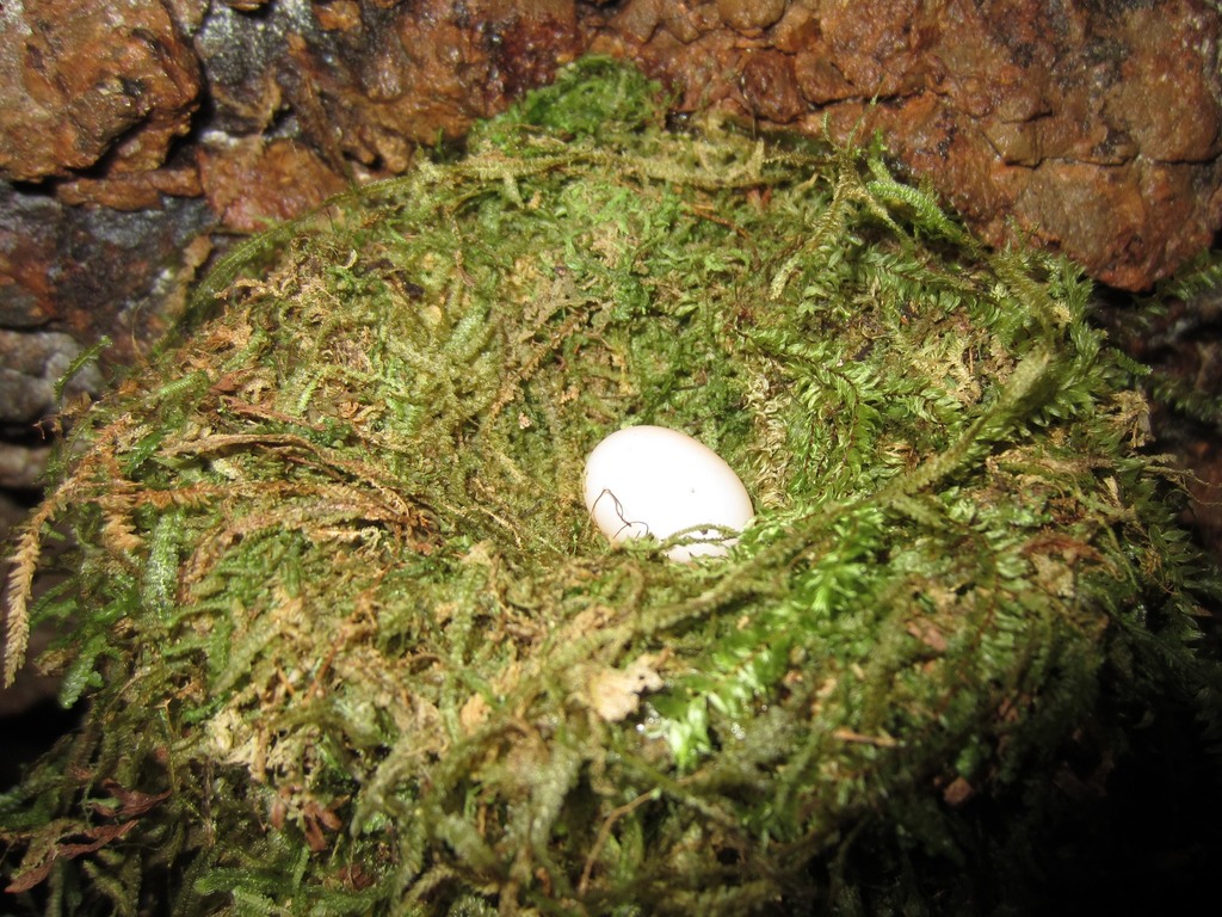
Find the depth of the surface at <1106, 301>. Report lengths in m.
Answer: 0.134 m.
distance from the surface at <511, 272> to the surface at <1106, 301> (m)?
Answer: 0.093 m.
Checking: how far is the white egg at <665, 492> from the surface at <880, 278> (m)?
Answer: 0.046 m.
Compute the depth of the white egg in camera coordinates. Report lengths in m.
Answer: 0.119 m.
